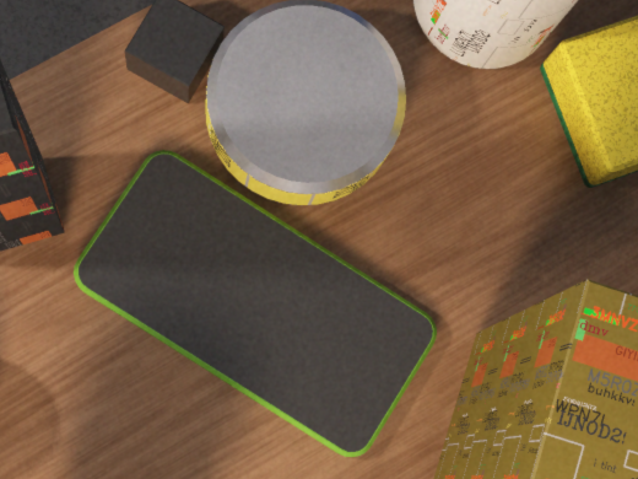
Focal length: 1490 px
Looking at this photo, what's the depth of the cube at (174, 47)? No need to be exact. 633 millimeters.
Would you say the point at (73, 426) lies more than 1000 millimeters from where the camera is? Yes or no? No.
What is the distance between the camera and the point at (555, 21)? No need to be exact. 619 millimeters.
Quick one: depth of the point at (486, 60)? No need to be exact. 660 millimeters.
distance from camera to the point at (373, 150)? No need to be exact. 630 millimeters.
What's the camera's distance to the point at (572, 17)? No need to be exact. 685 millimeters.
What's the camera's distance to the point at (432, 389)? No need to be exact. 652 millimeters.
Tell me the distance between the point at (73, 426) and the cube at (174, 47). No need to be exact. 166 millimeters.
